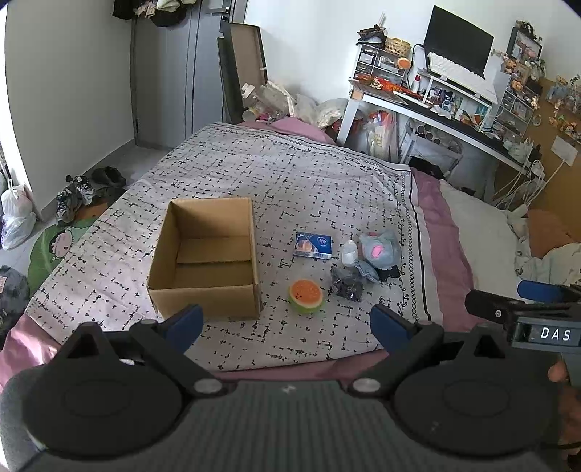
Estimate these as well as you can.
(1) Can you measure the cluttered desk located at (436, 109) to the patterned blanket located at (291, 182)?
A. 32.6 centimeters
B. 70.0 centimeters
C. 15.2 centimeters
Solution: B. 70.0 centimeters
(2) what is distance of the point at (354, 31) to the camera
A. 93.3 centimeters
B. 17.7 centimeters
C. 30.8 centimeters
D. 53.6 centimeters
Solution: A. 93.3 centimeters
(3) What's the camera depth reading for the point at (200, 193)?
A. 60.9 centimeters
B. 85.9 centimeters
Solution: A. 60.9 centimeters
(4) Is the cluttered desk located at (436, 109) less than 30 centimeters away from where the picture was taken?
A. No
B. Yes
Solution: A. No
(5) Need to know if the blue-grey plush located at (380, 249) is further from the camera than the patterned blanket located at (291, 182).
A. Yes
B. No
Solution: B. No
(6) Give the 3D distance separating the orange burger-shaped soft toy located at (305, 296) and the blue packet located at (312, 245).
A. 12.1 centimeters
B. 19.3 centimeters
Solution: A. 12.1 centimeters
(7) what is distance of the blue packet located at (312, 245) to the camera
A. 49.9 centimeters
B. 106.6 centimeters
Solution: A. 49.9 centimeters
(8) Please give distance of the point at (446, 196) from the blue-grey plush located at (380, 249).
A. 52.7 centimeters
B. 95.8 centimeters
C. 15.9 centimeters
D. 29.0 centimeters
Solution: A. 52.7 centimeters
